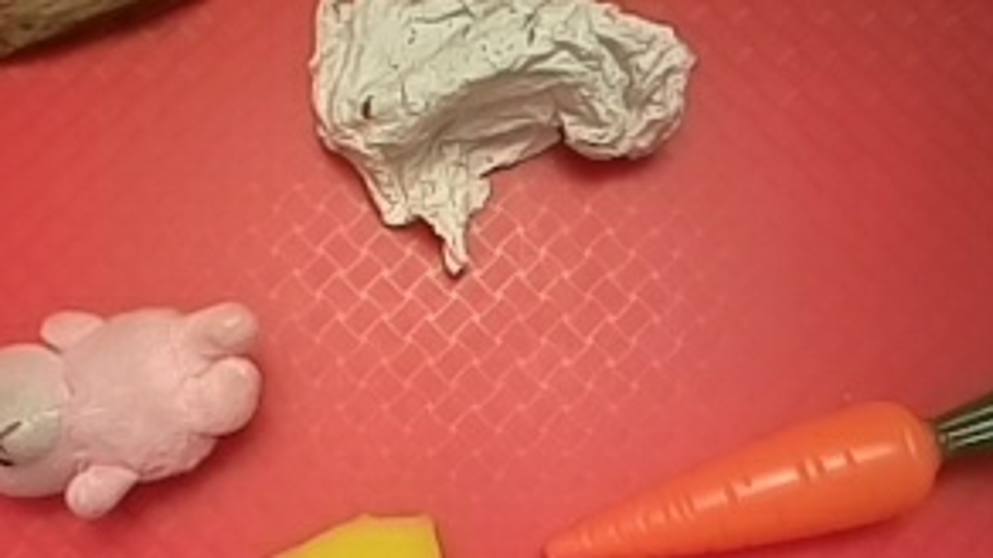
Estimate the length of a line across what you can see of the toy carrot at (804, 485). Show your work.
True span ≈ 2.6 cm
Edge pixels: (785, 434), (824, 536)
Span in pixels = √((824 − 785)² + (536 − 434)²) = 109 px
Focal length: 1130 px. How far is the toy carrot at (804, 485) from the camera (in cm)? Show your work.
Depth = focal length × true span / span in pixels = 1130 × 2.6 / 109 = 27.0 cm
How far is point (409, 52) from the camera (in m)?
0.286
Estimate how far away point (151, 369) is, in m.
0.263
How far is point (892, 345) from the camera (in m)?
0.288
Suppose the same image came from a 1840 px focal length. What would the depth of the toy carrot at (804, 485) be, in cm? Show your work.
Depth = focal length × true span / span in pixels = 1840 × 2.6 / 109 = 43.9 cm
